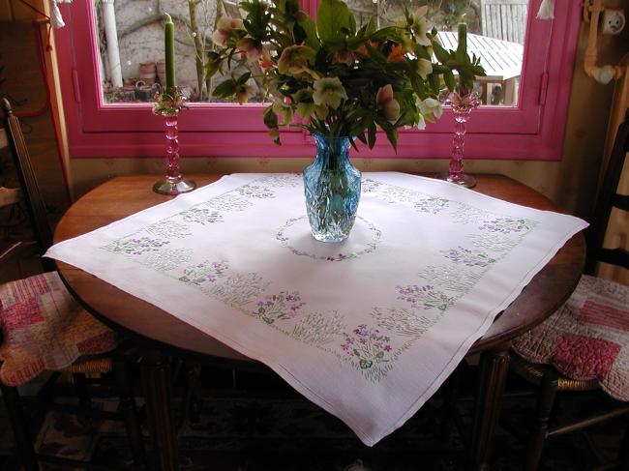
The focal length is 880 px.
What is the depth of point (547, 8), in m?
2.310
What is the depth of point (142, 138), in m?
2.496
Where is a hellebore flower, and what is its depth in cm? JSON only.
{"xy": [295, 59], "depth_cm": 167.2}
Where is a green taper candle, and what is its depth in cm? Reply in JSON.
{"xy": [169, 50], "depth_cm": 215.8}
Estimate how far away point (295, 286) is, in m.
1.739
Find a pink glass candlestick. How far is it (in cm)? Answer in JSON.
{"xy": [172, 145], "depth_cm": 230.5}
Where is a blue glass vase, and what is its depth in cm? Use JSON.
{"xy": [331, 190], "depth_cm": 190.0}
